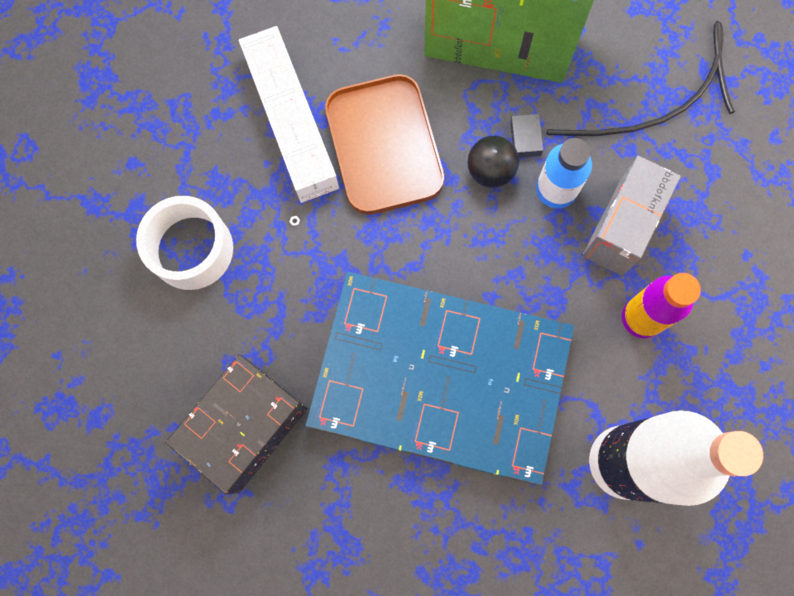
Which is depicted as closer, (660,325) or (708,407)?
(660,325)

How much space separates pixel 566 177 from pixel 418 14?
0.294 metres

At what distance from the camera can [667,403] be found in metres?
0.848

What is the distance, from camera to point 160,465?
84.5 cm

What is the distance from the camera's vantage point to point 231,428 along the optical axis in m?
0.786

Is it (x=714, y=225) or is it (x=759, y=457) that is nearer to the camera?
(x=759, y=457)

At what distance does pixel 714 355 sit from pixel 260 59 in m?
0.596

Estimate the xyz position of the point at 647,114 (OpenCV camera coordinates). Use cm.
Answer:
(28.8, -21.1, 92.1)

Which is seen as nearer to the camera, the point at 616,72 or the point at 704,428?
the point at 704,428

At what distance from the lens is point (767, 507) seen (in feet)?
2.700

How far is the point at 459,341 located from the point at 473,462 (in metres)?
0.125

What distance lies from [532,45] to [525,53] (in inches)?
0.71

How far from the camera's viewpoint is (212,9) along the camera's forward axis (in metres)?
0.963

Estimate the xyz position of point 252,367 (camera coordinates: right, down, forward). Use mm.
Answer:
(-144, 70, 799)

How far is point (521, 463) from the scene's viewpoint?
812 mm

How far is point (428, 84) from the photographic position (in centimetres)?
93.5

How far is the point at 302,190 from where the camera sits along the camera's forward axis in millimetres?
874
